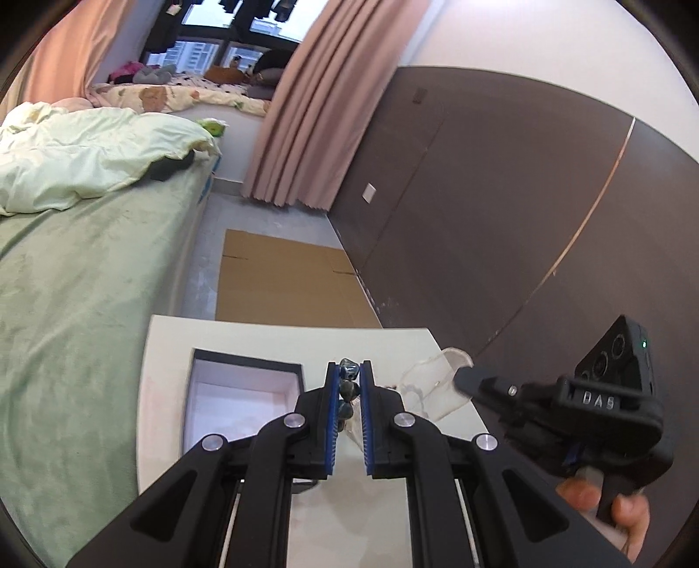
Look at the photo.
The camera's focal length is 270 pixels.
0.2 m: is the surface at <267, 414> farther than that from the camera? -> yes
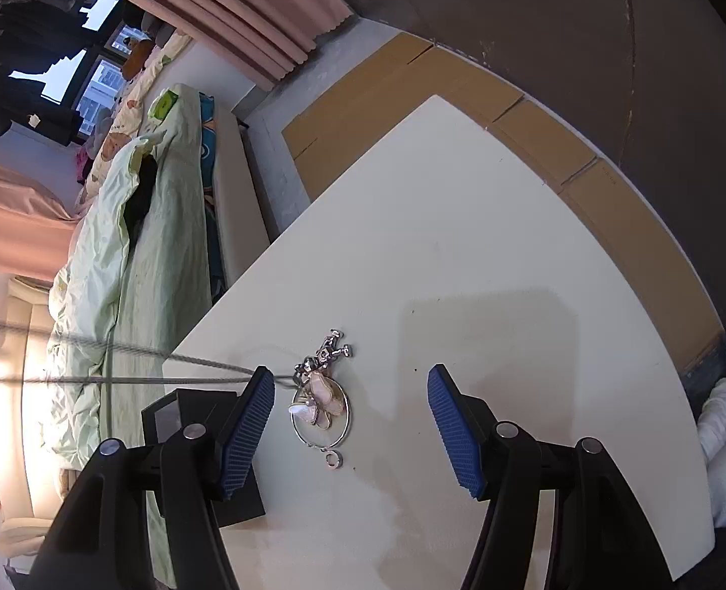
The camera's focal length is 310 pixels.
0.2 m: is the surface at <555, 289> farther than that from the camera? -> no
